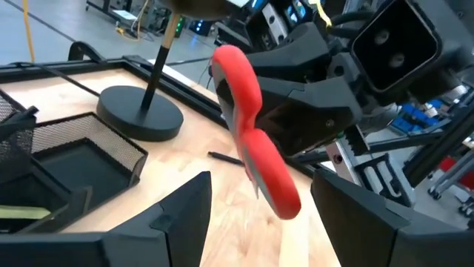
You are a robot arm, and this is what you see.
the handles located at x=252, y=127 alignment move from the tool axis: 0.2 inches left / 1.1 inches up.
the handles located at x=252, y=127 depth estimate: 3.6 inches.
